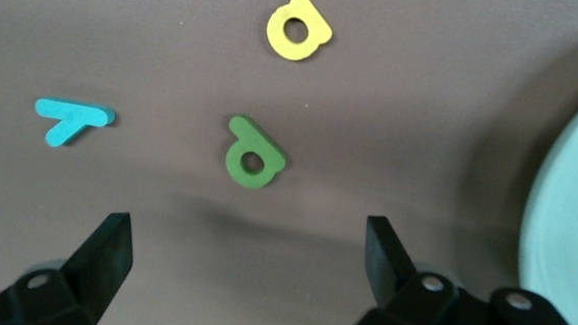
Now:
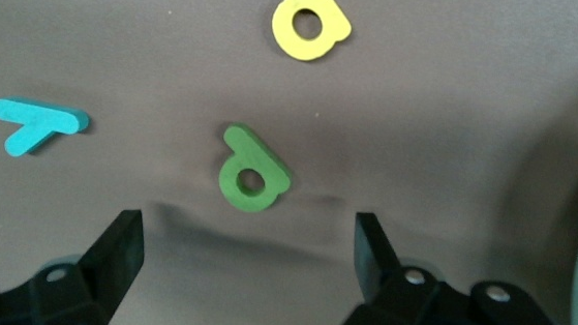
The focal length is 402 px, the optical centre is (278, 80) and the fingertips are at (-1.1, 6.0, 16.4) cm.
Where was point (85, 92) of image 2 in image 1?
[111, 91]
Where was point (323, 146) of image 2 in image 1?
[312, 132]
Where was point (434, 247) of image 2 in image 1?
[406, 220]
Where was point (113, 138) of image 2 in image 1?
[135, 129]
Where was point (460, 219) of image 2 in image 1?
[428, 193]
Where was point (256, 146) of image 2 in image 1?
[256, 133]
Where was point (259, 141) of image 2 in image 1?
[258, 128]
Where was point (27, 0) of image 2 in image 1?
[61, 15]
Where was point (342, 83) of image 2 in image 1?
[326, 78]
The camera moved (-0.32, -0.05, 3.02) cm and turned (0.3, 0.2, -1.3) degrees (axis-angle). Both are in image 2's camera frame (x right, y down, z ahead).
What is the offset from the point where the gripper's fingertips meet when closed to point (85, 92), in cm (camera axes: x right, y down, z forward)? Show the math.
In image 1: (111, 91)
Lens distortion: small
Corrected for the turn = (111, 91) rotated by (-0.3, -0.2, 1.3) degrees = (109, 89)
Disparity in x = 109 - 85 = 24 px
Pixels from centre = 109 - 278 = -169 px
Depth = (focal length · move right - pixels from centre · move ahead) / disparity = (402 · (-0.32) - (-169) · 3.02) / 24 = (-128.64 - (-510.38)) / 24 = 381.74 / 24 = 15.9 cm
Right of the camera = (x - centre x) · depth / focal length = (85 - 278) · 15.9 / 402 = -7.6 cm
Down from the camera = (y - centre y) · depth / focal length = (92 - 80) · 15.9 / 402 = 0.5 cm
Offset = (right, down, depth) - fingertips = (-7.6, 0.5, 15.9) - (-1.1, 6.0, 16.4) = (-6.5, -5.5, -0.5) cm
Would the fingertips close on that exact spot? no
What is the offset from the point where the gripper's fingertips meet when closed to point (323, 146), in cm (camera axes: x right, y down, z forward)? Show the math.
In image 1: (312, 132)
Lens distortion: small
Corrected for the turn = (312, 132) rotated by (-0.3, -0.2, 1.3) degrees = (309, 135)
Disparity in x = 309 - 323 = -14 px
Pixels from centre = 309 - 278 = 31 px
Depth = (focal length · move right - pixels from centre · move ahead) / disparity = (402 · (-0.32) - 31 · 3.02) / (-14) = (-128.64 - 93.62) / (-14) = -222.26 / (-14) = 15.9 cm
Right of the camera = (x - centre x) · depth / focal length = (323 - 278) · 15.9 / 402 = 1.8 cm
Down from the camera = (y - centre y) · depth / focal length = (146 - 80) · 15.9 / 402 = 2.6 cm
Offset = (right, down, depth) - fingertips = (1.8, 2.6, 15.9) - (-1.1, 6.0, 16.4) = (2.9, -3.4, -0.5) cm
Would the fingertips close on that exact spot? no
